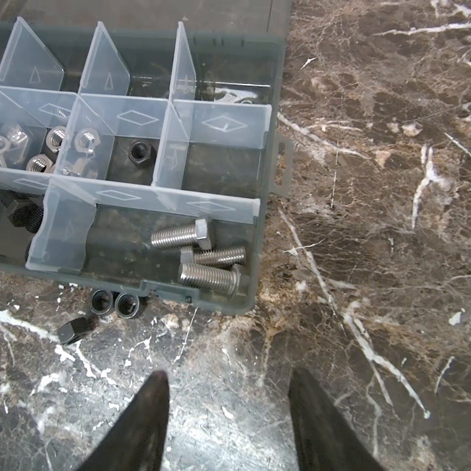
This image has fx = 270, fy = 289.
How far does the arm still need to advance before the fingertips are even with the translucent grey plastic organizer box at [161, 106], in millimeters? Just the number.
154
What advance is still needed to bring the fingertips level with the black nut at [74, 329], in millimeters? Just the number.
88
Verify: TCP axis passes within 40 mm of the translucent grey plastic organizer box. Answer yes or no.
no
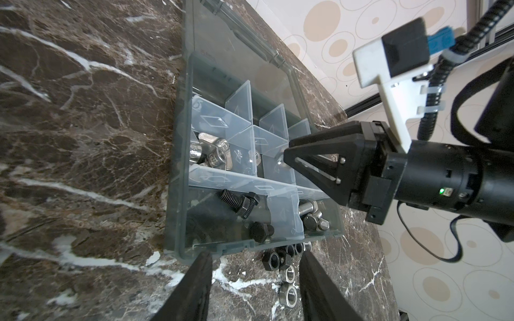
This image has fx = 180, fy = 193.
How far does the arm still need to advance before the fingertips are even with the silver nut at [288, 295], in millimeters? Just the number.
74
